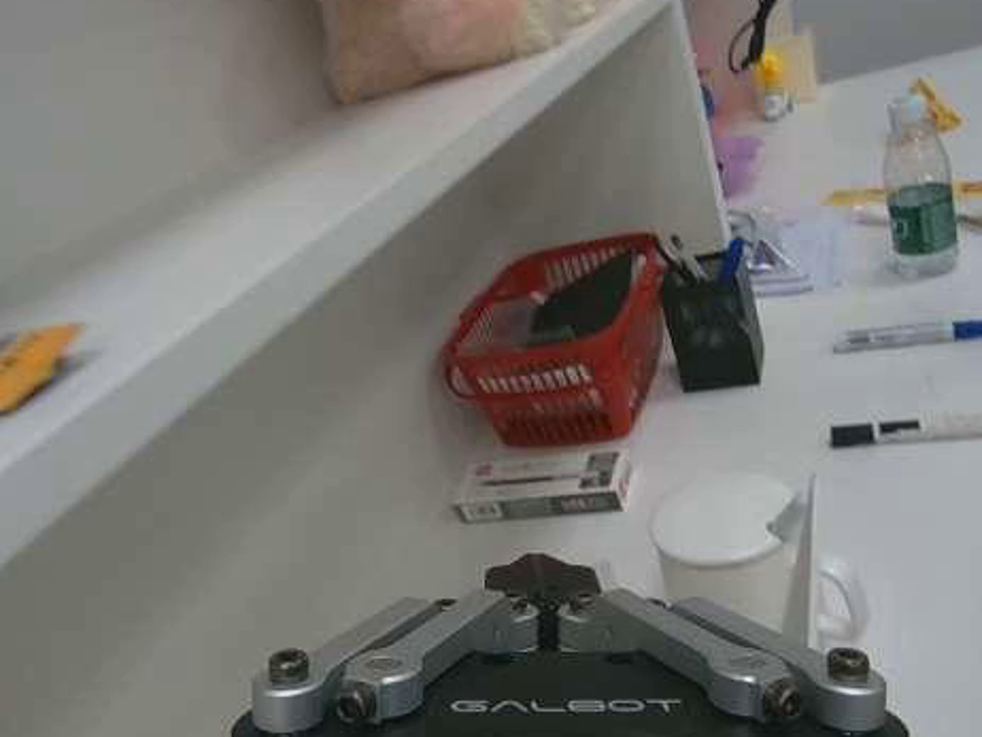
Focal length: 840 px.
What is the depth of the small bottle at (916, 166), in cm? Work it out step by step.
Physical size ≈ 17.3 cm
Edge pixels: (909, 96), (928, 274)
Size in pixels = √((928 - 909)² + (274 - 96)²) = 179 px
Depth = focal length × physical size / size in pixels = 840 × 17.3 / 179 = 81.2 cm
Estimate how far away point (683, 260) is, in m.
0.787
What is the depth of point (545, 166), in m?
0.886
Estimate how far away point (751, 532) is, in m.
0.456
